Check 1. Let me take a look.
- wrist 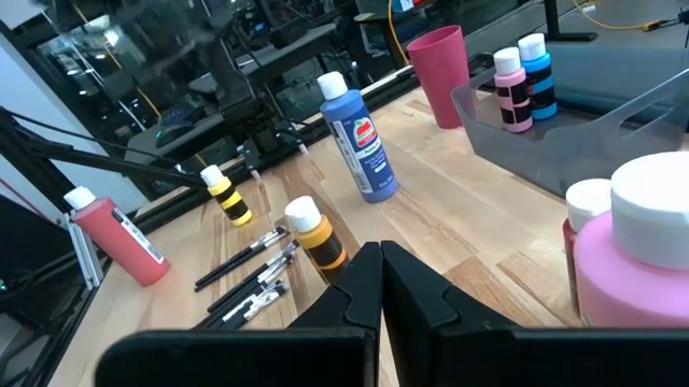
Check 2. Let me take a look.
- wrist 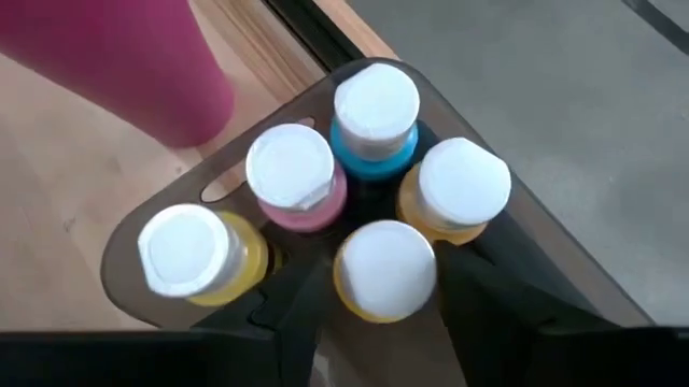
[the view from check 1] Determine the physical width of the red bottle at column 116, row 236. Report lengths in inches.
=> 2
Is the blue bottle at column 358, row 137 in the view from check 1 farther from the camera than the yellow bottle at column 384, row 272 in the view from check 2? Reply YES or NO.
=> YES
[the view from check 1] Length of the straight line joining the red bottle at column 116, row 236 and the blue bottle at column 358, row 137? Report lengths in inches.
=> 14
